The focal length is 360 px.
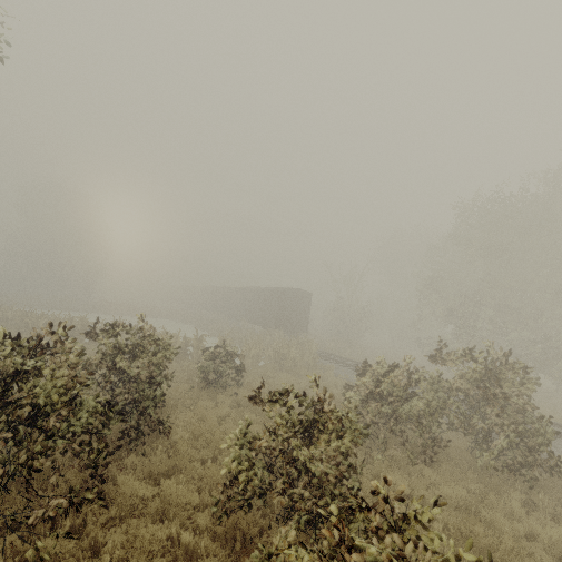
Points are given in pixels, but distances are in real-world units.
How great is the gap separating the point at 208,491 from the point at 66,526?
8.44 feet

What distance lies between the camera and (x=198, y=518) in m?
5.84

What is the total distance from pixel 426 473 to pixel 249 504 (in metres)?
4.95

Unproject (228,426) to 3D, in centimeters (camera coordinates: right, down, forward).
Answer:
(-151, 417, 1001)

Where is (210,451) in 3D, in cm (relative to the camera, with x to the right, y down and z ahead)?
(-171, 413, 847)

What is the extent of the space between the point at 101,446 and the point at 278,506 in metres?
3.49

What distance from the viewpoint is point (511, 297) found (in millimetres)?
24986

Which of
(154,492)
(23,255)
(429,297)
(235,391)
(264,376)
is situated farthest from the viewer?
(23,255)

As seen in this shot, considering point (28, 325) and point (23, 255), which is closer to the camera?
point (28, 325)

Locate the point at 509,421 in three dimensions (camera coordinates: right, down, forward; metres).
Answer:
(6.03, 3.75, 9.74)

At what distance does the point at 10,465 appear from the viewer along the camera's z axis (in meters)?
5.19

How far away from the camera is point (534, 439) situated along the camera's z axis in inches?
349

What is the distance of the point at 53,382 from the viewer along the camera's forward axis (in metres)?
4.79

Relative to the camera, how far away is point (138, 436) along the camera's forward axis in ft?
26.8

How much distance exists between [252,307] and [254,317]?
1.31 meters

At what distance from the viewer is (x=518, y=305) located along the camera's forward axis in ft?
81.2

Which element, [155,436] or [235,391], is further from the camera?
[235,391]

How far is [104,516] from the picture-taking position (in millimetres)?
5171

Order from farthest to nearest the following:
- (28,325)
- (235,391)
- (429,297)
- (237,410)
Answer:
1. (429,297)
2. (28,325)
3. (235,391)
4. (237,410)

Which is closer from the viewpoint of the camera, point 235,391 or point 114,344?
point 114,344
